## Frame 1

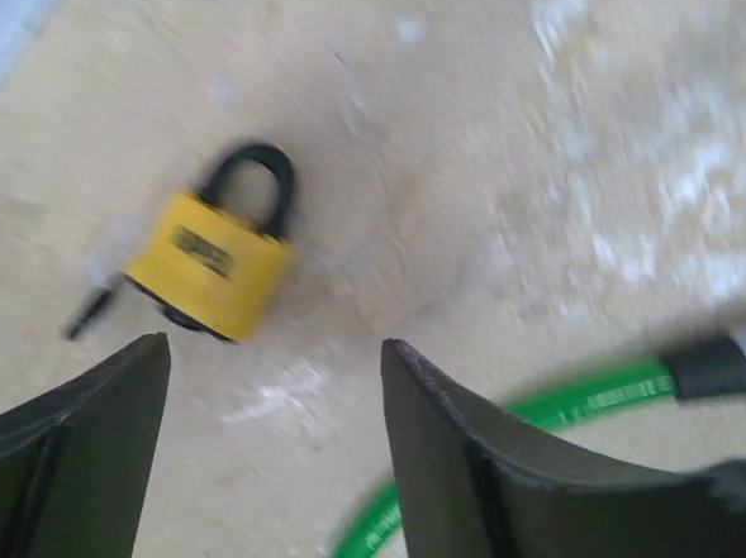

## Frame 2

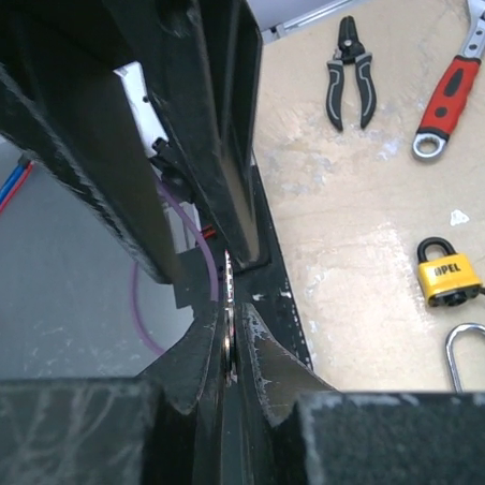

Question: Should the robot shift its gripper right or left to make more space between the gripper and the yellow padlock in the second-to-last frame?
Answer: right

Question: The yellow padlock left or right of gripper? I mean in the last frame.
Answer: right

